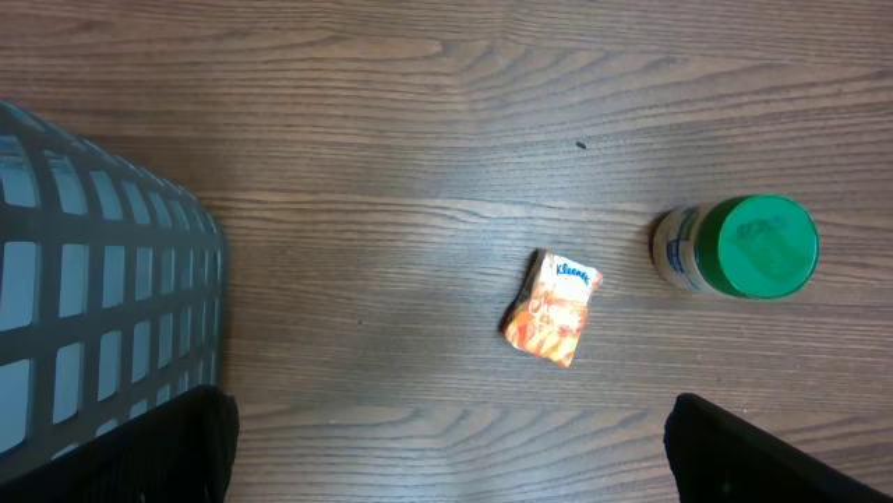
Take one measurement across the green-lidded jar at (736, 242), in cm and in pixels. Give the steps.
Physical size ≈ 6.2 cm
Opposite edges: (736, 197), (736, 296)
Size in pixels = 296 - 197 = 99 px
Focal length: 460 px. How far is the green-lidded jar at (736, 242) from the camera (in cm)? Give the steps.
Depth = focal length * physical size / size in pixels = 460 * 6.2 / 99 = 28.8 cm
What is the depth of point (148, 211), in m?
0.212
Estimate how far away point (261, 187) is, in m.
0.347
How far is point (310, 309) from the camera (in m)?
0.349
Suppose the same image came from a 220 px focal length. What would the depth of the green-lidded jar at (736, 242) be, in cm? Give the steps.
Depth = focal length * physical size / size in pixels = 220 * 6.2 / 99 = 13.8 cm
